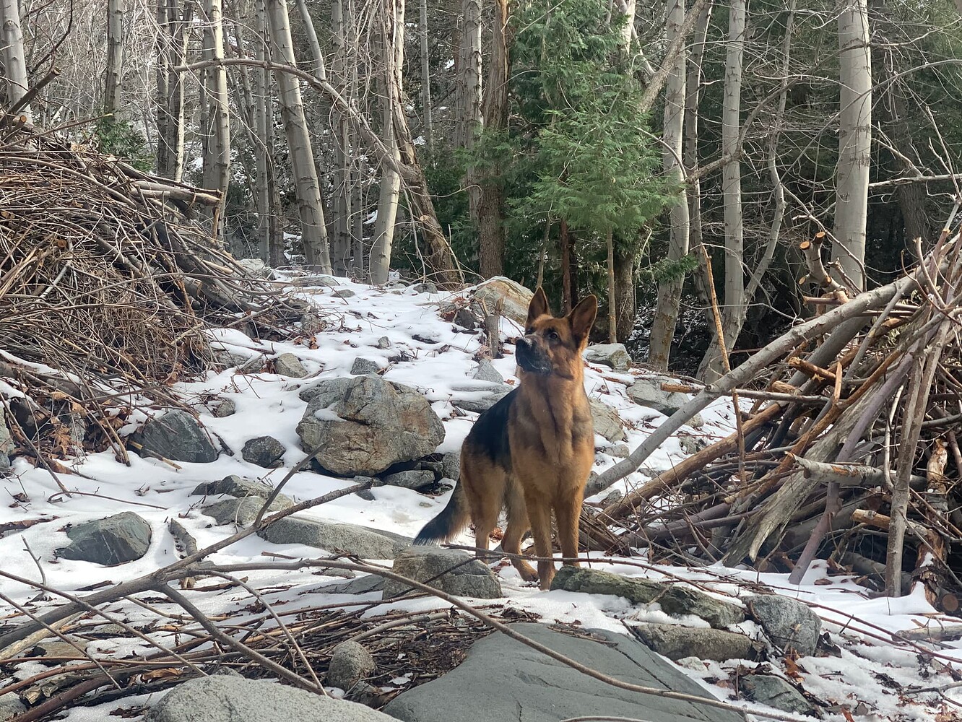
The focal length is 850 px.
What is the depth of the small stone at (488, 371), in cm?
891.4
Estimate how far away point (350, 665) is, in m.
2.984
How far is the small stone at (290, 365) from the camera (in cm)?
843.8
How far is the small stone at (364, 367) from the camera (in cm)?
857.0
